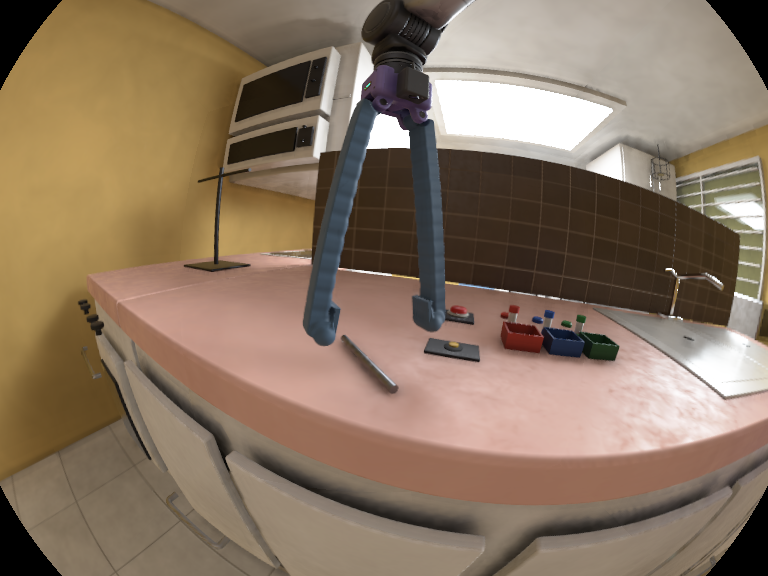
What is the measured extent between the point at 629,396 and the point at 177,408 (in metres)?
0.765

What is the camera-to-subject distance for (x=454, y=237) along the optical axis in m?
1.082

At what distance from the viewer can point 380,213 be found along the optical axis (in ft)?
3.819

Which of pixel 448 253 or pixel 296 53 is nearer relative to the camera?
pixel 448 253

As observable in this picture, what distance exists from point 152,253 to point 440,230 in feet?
5.699

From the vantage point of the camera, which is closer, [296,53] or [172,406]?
[172,406]

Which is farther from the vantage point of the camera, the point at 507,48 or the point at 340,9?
the point at 507,48

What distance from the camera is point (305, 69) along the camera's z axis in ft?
3.892

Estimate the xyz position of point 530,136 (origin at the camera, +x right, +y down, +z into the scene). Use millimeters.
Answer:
(1791, -1852, 2456)

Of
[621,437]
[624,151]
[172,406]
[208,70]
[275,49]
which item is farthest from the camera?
[624,151]

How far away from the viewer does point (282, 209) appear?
92.78 inches

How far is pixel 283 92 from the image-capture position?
125.7cm

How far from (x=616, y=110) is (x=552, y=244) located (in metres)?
2.015

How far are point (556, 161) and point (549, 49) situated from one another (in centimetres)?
265.2

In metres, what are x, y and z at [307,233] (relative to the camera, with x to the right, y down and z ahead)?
(-0.875, -0.623, 2.849)

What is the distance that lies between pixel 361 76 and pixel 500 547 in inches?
82.61

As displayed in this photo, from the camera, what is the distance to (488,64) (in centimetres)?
143.9

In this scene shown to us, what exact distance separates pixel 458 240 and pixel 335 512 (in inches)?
41.12

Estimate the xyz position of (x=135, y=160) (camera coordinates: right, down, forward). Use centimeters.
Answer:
(-144.6, -74.2, 88.5)

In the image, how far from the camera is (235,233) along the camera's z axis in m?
1.843

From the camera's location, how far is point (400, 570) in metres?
0.224

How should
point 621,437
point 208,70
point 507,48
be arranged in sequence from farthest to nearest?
point 507,48 > point 208,70 > point 621,437

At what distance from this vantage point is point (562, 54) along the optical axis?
1006 mm
